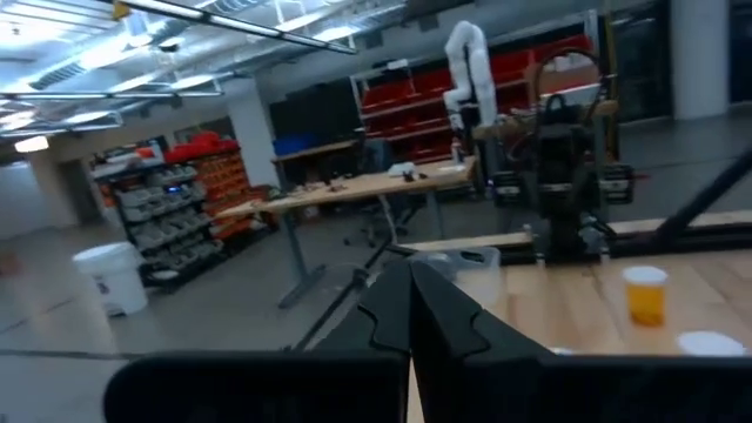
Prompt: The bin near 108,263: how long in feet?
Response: approximately 2.3 ft

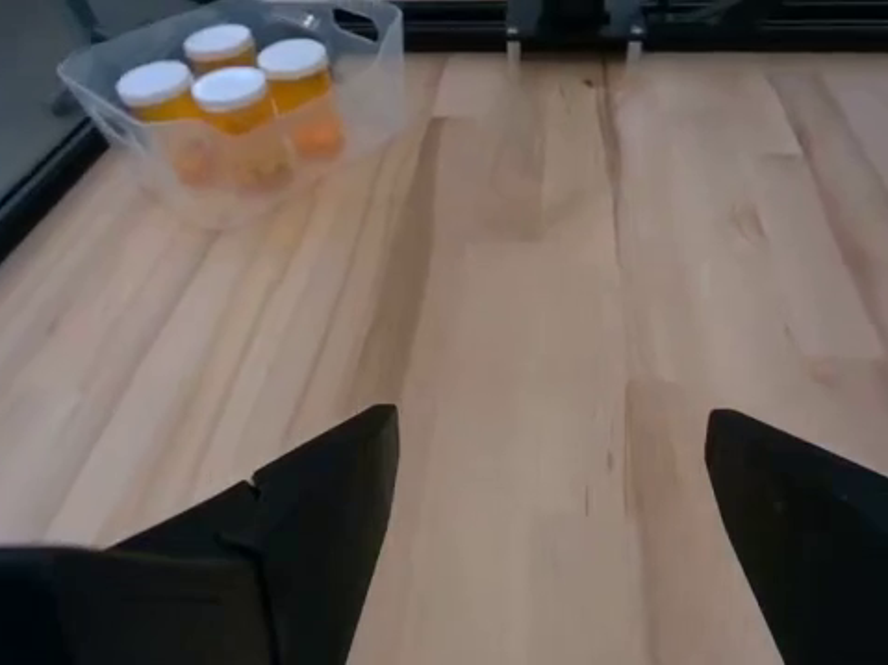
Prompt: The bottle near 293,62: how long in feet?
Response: approximately 0.3 ft

